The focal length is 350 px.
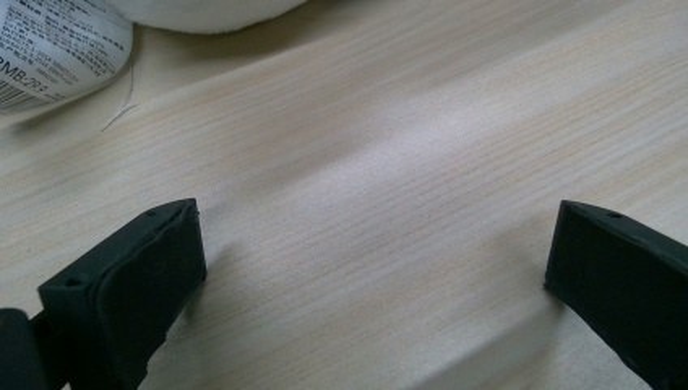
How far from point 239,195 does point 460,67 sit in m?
0.091

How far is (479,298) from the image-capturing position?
9.4 centimetres

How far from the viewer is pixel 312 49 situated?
0.135 m

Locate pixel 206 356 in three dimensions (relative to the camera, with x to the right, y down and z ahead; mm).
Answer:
(-35, 41, 88)

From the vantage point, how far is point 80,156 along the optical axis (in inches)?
4.52

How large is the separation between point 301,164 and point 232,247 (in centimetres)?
3.3

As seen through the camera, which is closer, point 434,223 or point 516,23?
point 434,223

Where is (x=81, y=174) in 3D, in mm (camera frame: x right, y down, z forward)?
(-84, -7, 112)

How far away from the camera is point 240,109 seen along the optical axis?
12.2cm

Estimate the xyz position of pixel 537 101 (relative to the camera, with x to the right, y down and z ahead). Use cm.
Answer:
(6.8, -3.3, 12.3)

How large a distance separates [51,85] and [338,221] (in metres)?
0.099

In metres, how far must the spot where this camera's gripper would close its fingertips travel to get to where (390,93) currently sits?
0.046

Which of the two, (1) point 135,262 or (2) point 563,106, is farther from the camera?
(2) point 563,106

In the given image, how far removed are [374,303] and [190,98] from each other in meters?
0.094

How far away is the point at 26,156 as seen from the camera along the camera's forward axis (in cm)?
11.5

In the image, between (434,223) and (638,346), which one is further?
(434,223)

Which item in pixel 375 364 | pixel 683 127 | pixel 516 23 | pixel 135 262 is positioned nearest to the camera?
pixel 135 262

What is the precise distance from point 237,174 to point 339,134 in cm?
3.6

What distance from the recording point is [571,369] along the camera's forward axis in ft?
0.283

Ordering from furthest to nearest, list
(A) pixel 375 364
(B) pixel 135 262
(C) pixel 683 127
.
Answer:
(C) pixel 683 127 → (A) pixel 375 364 → (B) pixel 135 262

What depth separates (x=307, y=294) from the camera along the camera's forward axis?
9.5 centimetres

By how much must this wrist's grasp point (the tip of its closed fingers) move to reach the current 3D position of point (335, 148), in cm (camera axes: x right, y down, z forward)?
(-1.2, -2.3, 0.2)

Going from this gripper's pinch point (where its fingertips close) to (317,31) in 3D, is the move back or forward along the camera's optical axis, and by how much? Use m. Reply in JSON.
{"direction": "forward", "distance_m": 0.025}

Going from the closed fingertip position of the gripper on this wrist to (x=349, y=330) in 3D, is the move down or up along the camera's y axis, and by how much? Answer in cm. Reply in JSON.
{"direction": "down", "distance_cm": 2.7}

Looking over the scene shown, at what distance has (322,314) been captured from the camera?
0.304ft

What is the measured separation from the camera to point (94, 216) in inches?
4.15

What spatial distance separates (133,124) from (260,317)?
0.264 ft
